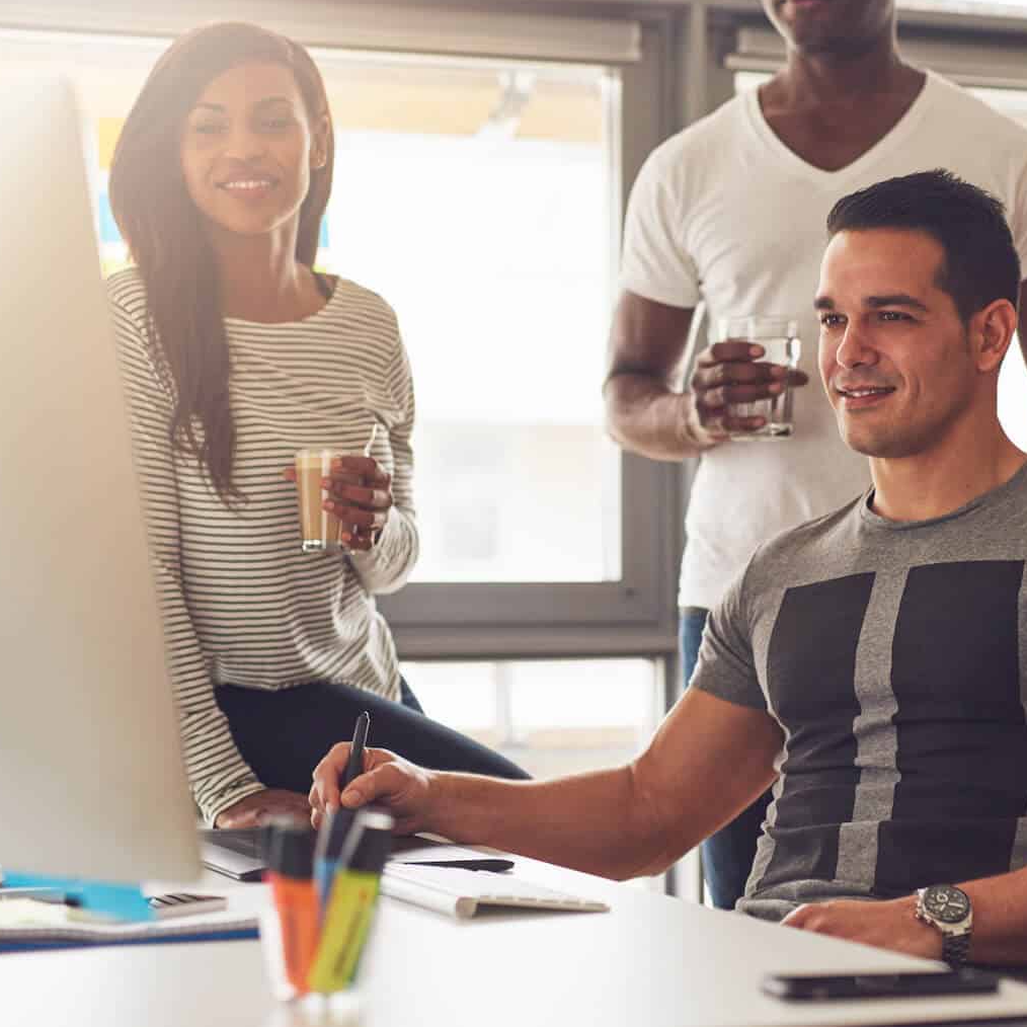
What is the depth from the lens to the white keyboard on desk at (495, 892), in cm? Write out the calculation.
Edge pixels: (382, 885), (608, 909)
True size across the view ≈ 16.1 cm
Size in the image = sqrt((608 - 382)^2 + (909 - 885)^2) = 227 px
Focal length ≈ 1890 px
Distance from the camera = focal length * true size / size in the image = 1890 * 16.1 / 227 = 134.0 cm
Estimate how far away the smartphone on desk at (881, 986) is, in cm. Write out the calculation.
Edge pixels: (765, 990), (998, 983)
True size across the view ≈ 12.6 cm
Size in the image = sqrt((998 - 765)^2 + (990 - 983)^2) = 233 px
Distance from the camera = focal length * true size / size in the image = 1890 * 12.6 / 233 = 102.2 cm
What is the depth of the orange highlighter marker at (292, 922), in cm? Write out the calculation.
Edge pixels: (289, 822), (295, 999)
True size across the view ≈ 8.7 cm
Size in the image = sqrt((295 - 289)^2 + (999 - 822)^2) = 177 px
Distance from the camera = focal length * true size / size in the image = 1890 * 8.7 / 177 = 92.9 cm
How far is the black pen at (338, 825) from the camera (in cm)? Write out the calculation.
Edge pixels: (370, 715), (317, 892)
True size across the view ≈ 9.3 cm
Size in the image = sqrt((370 - 317)^2 + (892 - 715)^2) = 185 px
Distance from the camera = focal length * true size / size in the image = 1890 * 9.3 / 185 = 95.0 cm
